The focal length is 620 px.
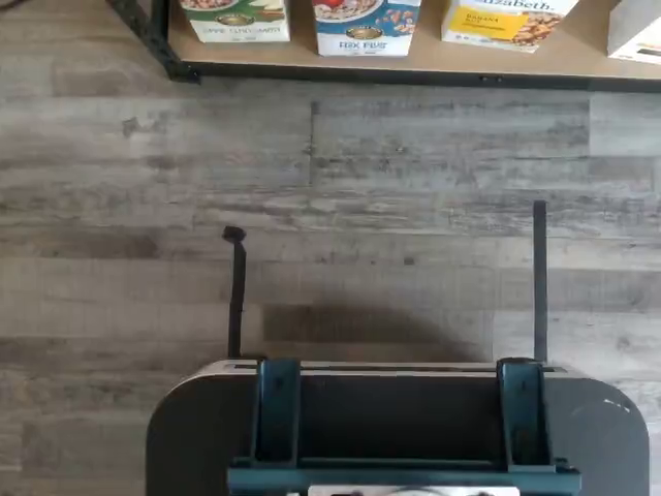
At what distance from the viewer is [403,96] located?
3.138 ft

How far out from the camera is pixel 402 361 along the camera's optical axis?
0.951 metres

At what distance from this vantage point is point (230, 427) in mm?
633

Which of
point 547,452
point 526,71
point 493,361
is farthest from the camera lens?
point 493,361

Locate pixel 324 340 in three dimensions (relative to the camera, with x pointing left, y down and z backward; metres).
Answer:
(0.022, 0.124, -0.954)

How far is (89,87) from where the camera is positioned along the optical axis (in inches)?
38.13

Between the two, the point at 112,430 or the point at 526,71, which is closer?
the point at 526,71

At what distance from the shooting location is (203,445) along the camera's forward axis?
2.079ft

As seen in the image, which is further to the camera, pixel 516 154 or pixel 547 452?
pixel 516 154

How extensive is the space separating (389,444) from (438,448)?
0.160 ft

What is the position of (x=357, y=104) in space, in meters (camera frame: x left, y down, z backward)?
(-0.029, -0.237, -0.957)

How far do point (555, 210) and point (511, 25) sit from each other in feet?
0.961

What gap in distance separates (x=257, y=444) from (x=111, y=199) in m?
0.536

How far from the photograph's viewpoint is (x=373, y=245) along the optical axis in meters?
0.953

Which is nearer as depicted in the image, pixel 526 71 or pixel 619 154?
pixel 526 71

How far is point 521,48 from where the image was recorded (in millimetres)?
857

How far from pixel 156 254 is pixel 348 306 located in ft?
1.007

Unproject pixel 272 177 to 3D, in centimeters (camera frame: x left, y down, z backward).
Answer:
(10.3, -12.6, -95.7)

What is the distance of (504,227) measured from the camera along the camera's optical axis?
94.9cm

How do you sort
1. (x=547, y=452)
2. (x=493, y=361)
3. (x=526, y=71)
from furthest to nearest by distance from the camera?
(x=493, y=361) → (x=526, y=71) → (x=547, y=452)

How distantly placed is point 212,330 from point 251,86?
0.380 metres

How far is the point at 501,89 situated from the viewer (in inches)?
37.50

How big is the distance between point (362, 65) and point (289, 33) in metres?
0.109
